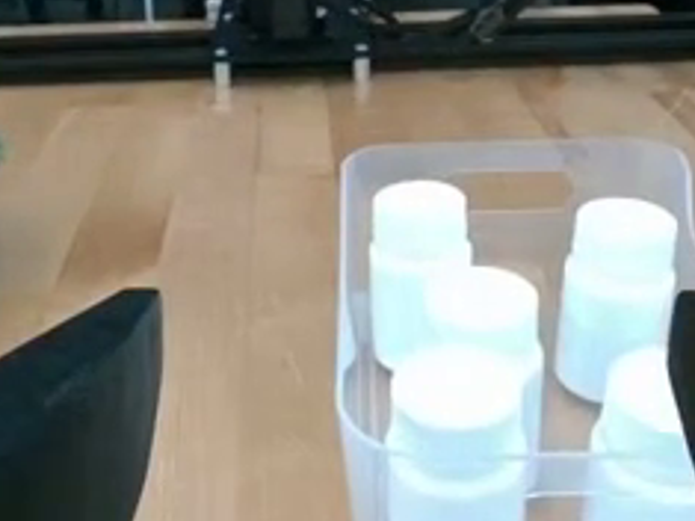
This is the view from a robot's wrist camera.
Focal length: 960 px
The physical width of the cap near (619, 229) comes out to 3.7 cm.
